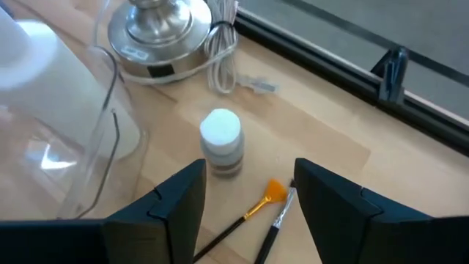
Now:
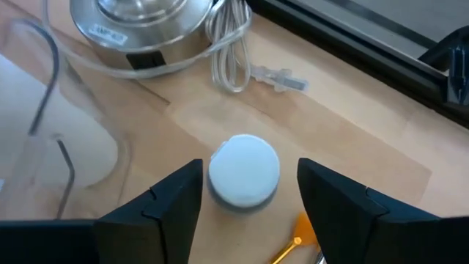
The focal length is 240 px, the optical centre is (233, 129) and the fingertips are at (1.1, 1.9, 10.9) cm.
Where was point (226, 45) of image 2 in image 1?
[218, 59]
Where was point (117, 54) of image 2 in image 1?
[140, 66]
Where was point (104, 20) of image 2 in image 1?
[131, 43]
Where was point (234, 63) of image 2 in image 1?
[225, 72]
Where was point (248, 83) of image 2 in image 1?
[235, 87]
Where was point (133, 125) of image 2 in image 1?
[150, 117]
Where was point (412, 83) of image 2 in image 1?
[357, 87]
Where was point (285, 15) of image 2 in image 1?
[264, 37]
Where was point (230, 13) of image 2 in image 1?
[222, 37]
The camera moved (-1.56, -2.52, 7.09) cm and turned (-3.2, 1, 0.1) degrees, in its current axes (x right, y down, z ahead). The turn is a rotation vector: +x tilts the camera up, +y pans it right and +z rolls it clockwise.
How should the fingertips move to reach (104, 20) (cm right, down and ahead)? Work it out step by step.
In image 1: (131, 43)
Lens distortion: small
Without the rotation = (131, 43) rotated by (3.2, -1, -0.1) degrees = (124, 27)
Disparity in x = 124 - 104 = 20 px
Pixels from centre = 124 - 233 = -109 px
Depth = (focal length × move right - pixels from centre × move ahead) / disparity = (240 × (-1.56) - (-109) × 7.09) / 20 = (-374.4 - (-772.81)) / 20 = 398.41 / 20 = 19.9 cm
Right of the camera ≈ -10.8 cm
Down from the camera ≈ -9.2 cm
From the fingertips = (right, down, depth) - fingertips = (-10.8, -9.2, 19.9) - (1.1, 1.9, 10.9) = (-11.9, -11.1, 9.0) cm
Between the fingers? no
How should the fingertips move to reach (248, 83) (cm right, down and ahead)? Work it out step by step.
In image 1: (235, 87)
Lens distortion: small
Without the rotation = (235, 87) rotated by (3.2, -1, -0.1) degrees = (231, 73)
Disparity in x = 231 - 248 = -17 px
Pixels from centre = 231 - 233 = -2 px
Depth = (focal length × move right - pixels from centre × move ahead) / disparity = (240 × (-1.56) - (-2) × 7.09) / (-17) = (-374.4 - (-14.18)) / (-17) = -360.22 / (-17) = 21.2 cm
Right of the camera = (x - centre x) × depth / focal length = (248 - 233) × 21.2 / 240 = 1.3 cm
Down from the camera = (y - centre y) × depth / focal length = (83 - 129) × 21.2 / 240 = -4.1 cm
From the fingertips = (right, down, depth) - fingertips = (1.3, -4.1, 21.2) - (1.1, 1.9, 10.9) = (0.2, -6.0, 10.3) cm
Between the fingers? no
